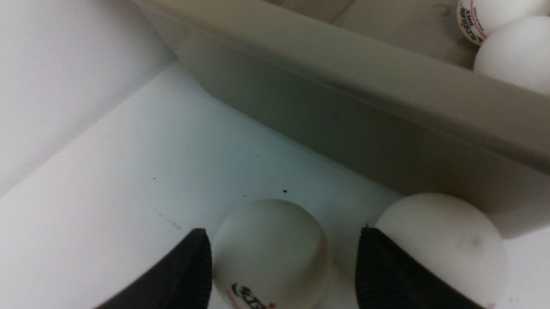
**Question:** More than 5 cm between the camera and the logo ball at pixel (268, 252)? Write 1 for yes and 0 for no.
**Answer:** 1

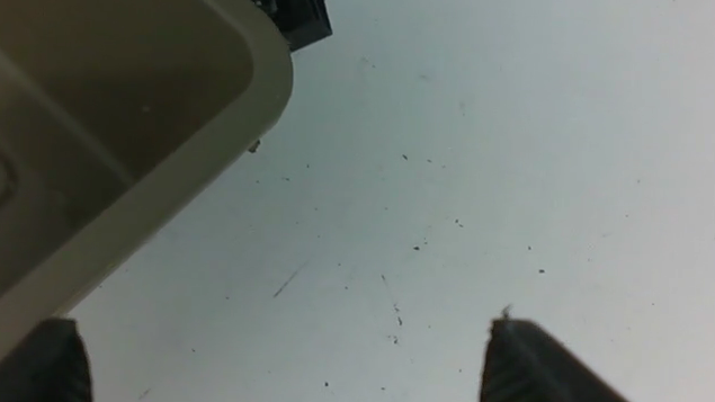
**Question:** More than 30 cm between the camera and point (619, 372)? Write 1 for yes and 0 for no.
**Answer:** 1

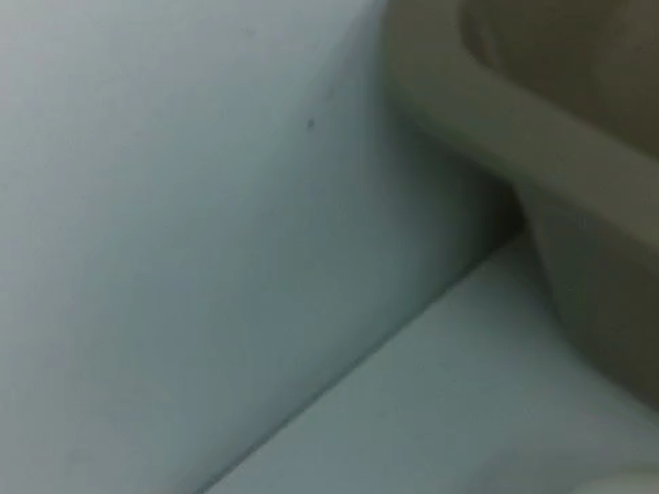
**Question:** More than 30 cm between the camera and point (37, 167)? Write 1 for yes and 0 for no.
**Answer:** 0

